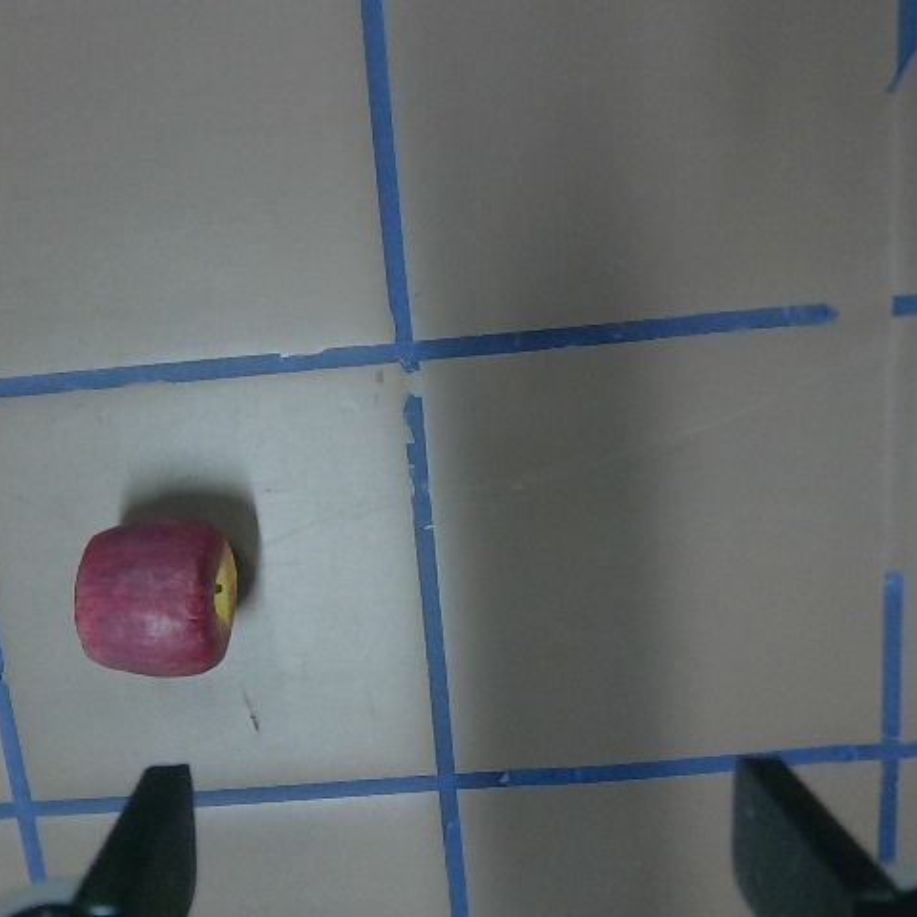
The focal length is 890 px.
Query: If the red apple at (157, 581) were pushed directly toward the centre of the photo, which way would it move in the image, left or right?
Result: right
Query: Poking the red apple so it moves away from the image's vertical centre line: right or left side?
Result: right
